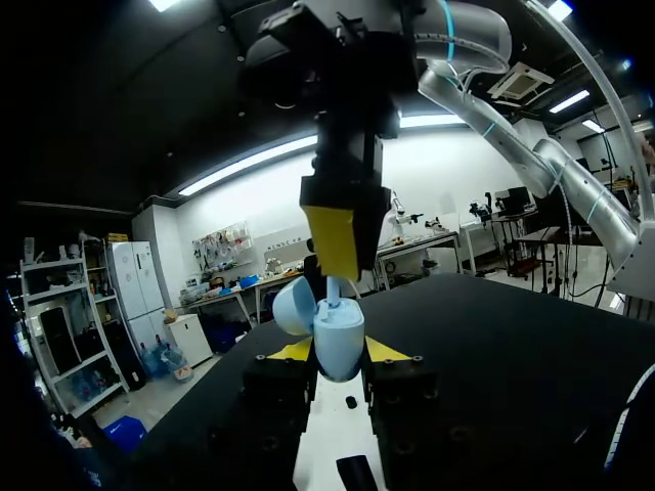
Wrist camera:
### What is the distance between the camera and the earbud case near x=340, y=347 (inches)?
Roughly 3.8 in from the viewpoint.

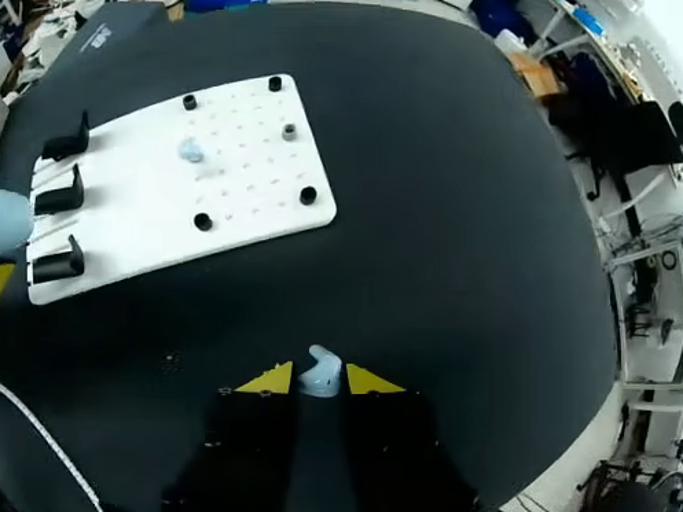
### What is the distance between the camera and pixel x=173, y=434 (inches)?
Roughly 6.5 in from the viewpoint.

